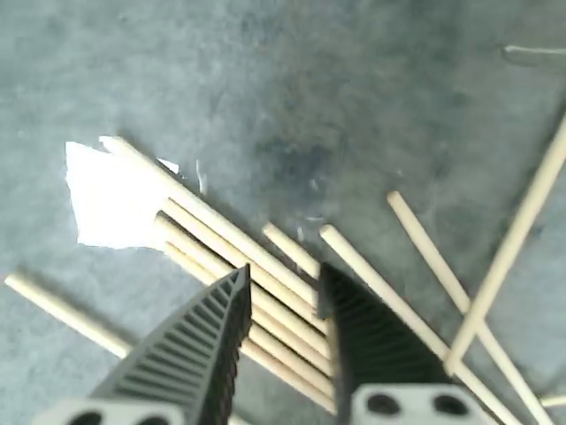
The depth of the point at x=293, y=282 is 0.149 m.
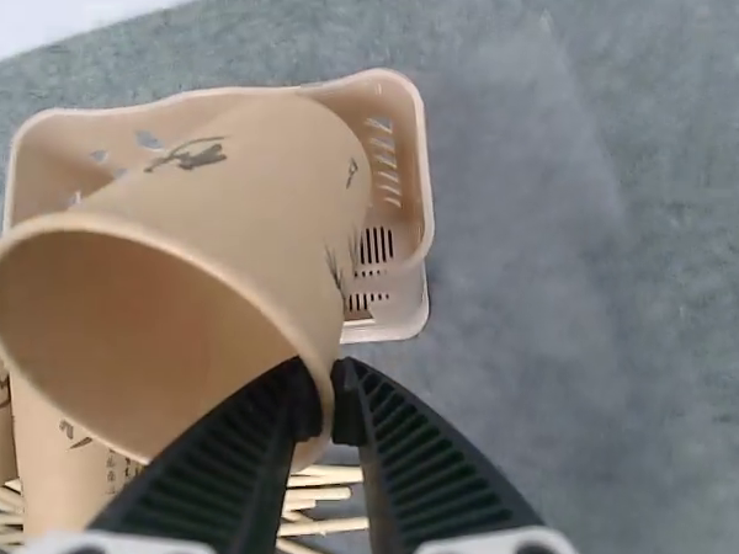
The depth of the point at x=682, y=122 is 0.343 m.
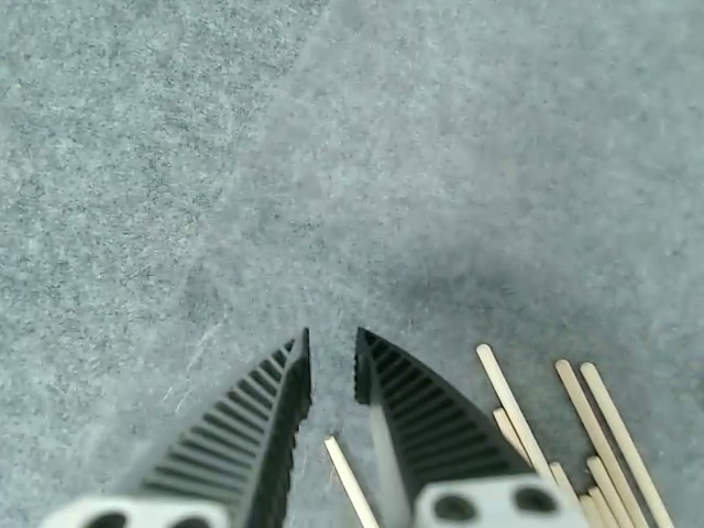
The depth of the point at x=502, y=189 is 0.221 m.
